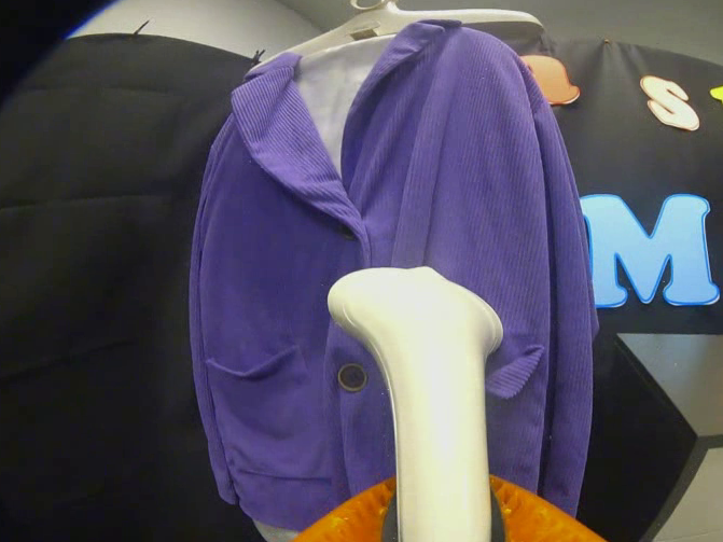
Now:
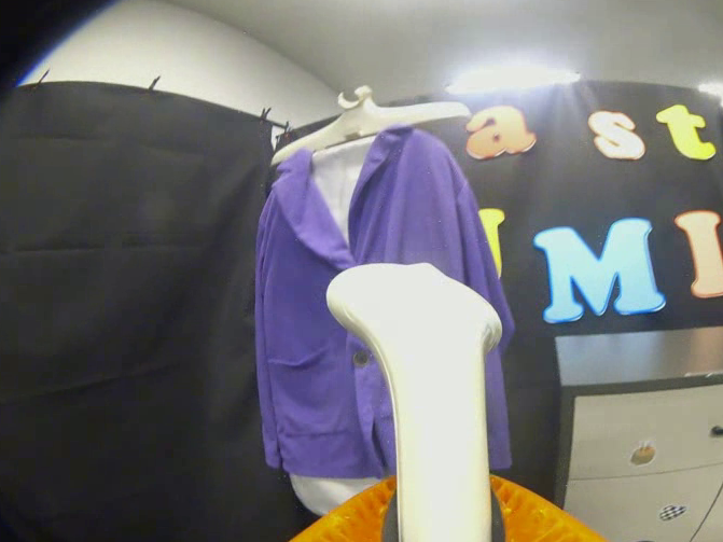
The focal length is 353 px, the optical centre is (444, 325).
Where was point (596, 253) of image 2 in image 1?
[647, 229]
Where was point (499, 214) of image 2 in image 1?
hidden
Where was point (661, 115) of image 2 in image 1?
[714, 92]
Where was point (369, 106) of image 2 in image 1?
[392, 8]
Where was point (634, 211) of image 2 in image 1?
[689, 187]
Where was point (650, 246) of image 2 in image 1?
[706, 228]
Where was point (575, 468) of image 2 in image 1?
[662, 534]
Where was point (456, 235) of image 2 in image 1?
[528, 162]
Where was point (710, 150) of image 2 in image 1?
out of view
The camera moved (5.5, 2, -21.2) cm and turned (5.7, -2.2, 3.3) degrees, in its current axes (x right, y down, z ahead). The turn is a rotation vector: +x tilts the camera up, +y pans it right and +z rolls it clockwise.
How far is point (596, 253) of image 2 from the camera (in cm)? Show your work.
Same point in image 1: (647, 229)
Lens distortion: too large to triangulate
Depth ~ 92.6 cm
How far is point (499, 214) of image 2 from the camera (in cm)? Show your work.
Same point in image 1: hidden, so can't triangulate
Depth ~ 101.6 cm
